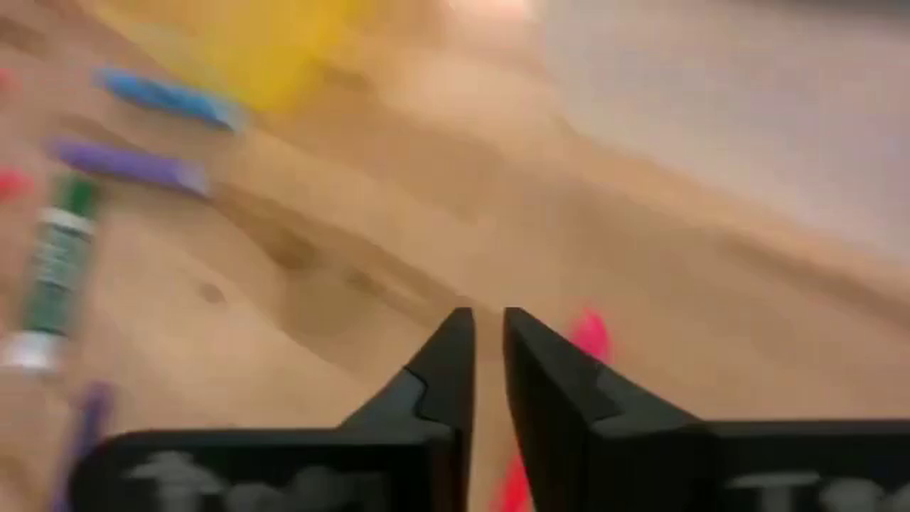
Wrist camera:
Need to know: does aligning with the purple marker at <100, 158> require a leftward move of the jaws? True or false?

true

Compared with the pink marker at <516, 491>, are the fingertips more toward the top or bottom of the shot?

top

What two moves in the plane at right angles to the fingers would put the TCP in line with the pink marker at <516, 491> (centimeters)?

right: 1.3 cm, down: 8.5 cm

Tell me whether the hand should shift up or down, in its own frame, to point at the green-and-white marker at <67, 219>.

down

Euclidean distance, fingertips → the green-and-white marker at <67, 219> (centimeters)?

about 28.6 cm

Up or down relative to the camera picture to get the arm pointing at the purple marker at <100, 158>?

up

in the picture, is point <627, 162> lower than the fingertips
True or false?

false

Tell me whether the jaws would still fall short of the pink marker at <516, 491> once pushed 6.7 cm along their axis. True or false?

false

